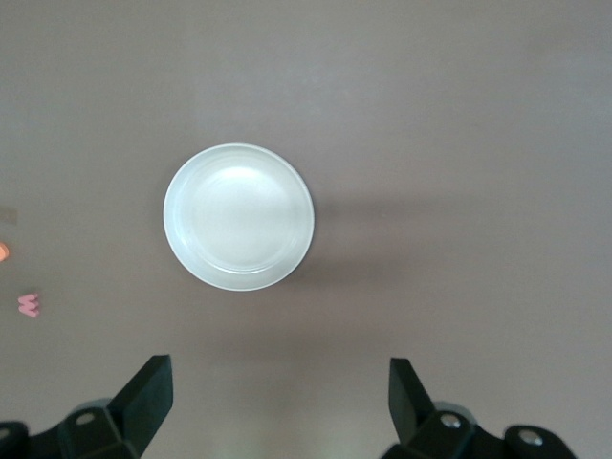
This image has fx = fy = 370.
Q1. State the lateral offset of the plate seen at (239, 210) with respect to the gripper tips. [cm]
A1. 7.9 centimetres to the left

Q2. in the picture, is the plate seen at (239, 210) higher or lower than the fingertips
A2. higher

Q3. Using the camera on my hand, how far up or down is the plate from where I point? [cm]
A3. 4.7 centimetres up

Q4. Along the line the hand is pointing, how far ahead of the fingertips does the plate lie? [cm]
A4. 34.8 centimetres

